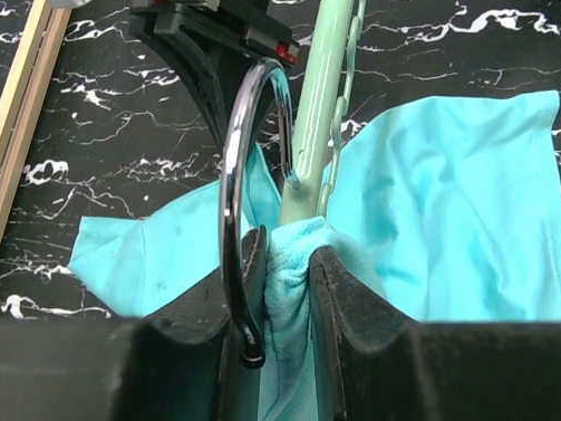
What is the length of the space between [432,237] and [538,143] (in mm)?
113

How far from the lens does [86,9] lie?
47.9cm

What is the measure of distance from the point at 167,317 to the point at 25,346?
0.150 feet

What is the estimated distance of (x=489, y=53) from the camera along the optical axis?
1.293 feet

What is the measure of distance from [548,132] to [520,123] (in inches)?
1.23

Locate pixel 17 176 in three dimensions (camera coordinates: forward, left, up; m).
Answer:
(0.427, 0.255, 0.033)

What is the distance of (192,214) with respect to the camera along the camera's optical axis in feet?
1.224

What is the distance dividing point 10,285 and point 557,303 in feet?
1.513

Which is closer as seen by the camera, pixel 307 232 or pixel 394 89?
pixel 307 232

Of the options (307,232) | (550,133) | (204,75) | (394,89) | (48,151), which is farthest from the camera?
(48,151)

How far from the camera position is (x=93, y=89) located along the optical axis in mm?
449

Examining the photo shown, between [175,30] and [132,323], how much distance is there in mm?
244

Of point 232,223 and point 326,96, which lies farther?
point 326,96

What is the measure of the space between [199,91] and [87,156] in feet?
0.590

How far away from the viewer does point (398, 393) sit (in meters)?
0.031

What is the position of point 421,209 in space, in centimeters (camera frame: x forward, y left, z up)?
(35.0, -11.3, 0.1)

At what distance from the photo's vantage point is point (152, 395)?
3.1 cm

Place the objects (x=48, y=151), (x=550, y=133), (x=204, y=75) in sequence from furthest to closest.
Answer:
(x=48, y=151), (x=550, y=133), (x=204, y=75)

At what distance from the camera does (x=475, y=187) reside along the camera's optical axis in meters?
0.346

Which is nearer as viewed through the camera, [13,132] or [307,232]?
[307,232]

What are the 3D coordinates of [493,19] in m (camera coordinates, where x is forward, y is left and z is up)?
(0.403, -0.204, 0.183)

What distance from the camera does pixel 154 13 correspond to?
26.2 cm

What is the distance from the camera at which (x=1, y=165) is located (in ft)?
1.337
